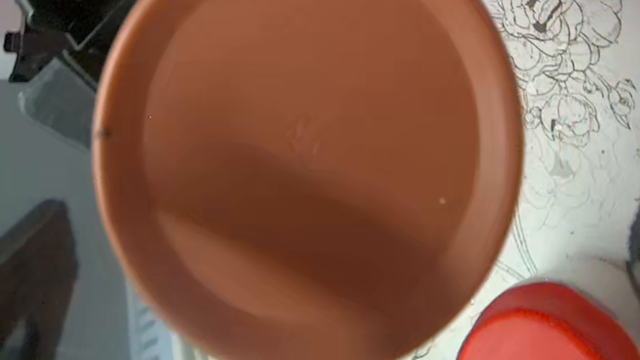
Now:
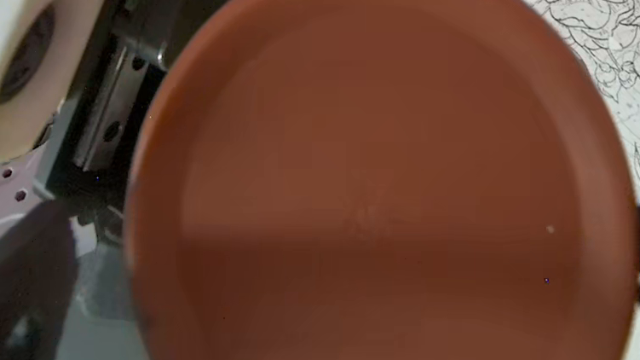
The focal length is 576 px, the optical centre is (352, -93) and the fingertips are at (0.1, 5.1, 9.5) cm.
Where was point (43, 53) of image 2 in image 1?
out of view
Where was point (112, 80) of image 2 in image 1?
out of view
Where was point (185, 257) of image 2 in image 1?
[148, 105]
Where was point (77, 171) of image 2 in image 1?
out of view
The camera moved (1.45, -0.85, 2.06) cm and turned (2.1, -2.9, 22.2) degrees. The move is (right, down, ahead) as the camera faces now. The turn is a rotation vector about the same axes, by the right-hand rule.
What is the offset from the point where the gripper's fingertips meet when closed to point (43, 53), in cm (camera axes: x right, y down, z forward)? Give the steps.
Same point in image 1: out of view, so can't triangulate
Estimated depth ≈ 9.8 cm
Right of the camera ≈ -5.3 cm
Down from the camera ≈ 2.3 cm
Offset = (right, down, depth) - fingertips = (-5.3, 2.3, 9.8) - (0.1, 5.1, 9.5) = (-5.4, -2.8, 0.3) cm
Is that point where the fingertips would close? no
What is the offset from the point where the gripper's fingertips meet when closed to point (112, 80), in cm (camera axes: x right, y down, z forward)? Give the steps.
Same point in image 1: out of view, so can't triangulate
Estimated depth ≈ 16.0 cm
Right of the camera ≈ -6.7 cm
Down from the camera ≈ 4.5 cm
Offset = (right, down, depth) - fingertips = (-6.7, 4.5, 16.0) - (0.1, 5.1, 9.5) = (-6.8, -0.6, 6.5) cm
Is that point where the fingertips would close? no
